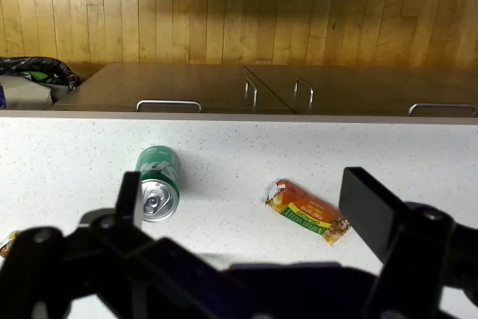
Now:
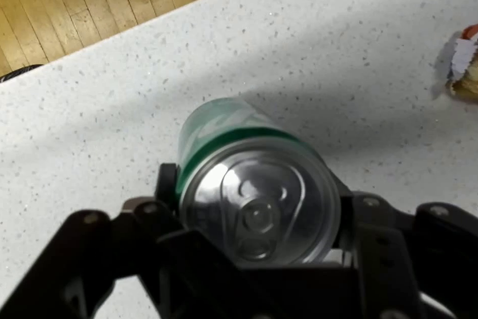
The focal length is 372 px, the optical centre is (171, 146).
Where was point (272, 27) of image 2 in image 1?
[200, 144]
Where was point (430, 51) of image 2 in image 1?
[265, 182]
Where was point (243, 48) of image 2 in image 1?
[183, 148]
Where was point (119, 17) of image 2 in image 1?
[128, 21]
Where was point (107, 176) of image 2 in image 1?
[94, 181]
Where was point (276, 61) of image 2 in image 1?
[196, 160]
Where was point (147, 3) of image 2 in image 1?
[153, 21]
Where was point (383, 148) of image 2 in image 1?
[231, 216]
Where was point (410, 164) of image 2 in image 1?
[241, 228]
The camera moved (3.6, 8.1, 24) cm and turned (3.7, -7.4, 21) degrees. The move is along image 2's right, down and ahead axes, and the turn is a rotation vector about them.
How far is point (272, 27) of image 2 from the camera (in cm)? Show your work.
Match in image 1: (200, 144)
Lens distortion: small
Without the rotation = (200, 144) rotated by (-3.7, 7.4, -21) degrees = (250, 148)
Parallax in y = 148 − 27 = 121 px
Pixels from centre = 148 − 146 = 2 px
Depth = (focal length × move down − pixels from centre × move ahead) ÷ parallax = (372 × 8.1 − 2 × 24) ÷ 121 = (3013.2 − 48) ÷ 121 = 2965.2 ÷ 121 = 24.5 cm
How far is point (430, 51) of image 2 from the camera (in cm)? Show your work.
Match in image 1: (265, 182)
Lens distortion: small
Without the rotation = (265, 182) rotated by (-3.7, 7.4, -21) degrees = (329, 161)
Parallax in y = 161 − 51 = 110 px
Pixels from centre = 161 − 146 = 15 px
Depth = (focal length × move down − pixels from centre × move ahead) ÷ parallax = (372 × 8.1 − 15 × 24) ÷ 110 = (3013.2 − 360) ÷ 110 = 2653.2 ÷ 110 = 24.1 cm
